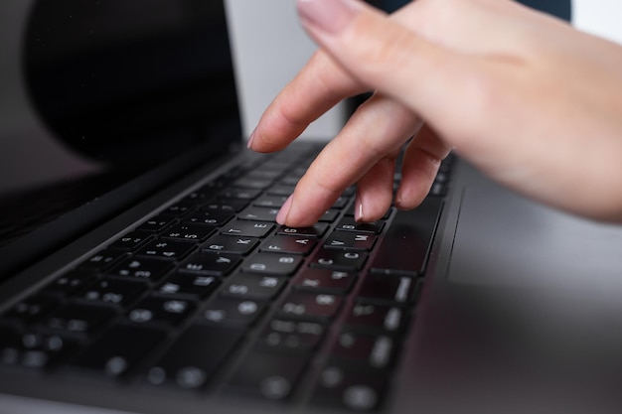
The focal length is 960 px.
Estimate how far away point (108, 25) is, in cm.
39.2
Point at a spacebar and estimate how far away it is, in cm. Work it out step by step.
Pixel: (407, 240)
Opposite edges: (386, 273), (436, 199)
Apparent span = sqrt((436 - 386)^2 + (273 - 199)^2) = 89 px
Actual span: about 3.0 cm
Distance = focal length * actual span / apparent span = 960 * 3.0 / 89 = 32.4 cm
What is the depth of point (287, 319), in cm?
26.6
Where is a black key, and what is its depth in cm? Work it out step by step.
Pixel: (194, 356)
Opposite edges: (150, 383), (240, 331)
Apparent span = sqrt((240 - 150)^2 + (383 - 331)^2) = 104 px
Actual span: about 2.7 cm
Distance = focal length * actual span / apparent span = 960 * 2.7 / 104 = 24.9 cm
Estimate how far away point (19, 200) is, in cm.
32.5
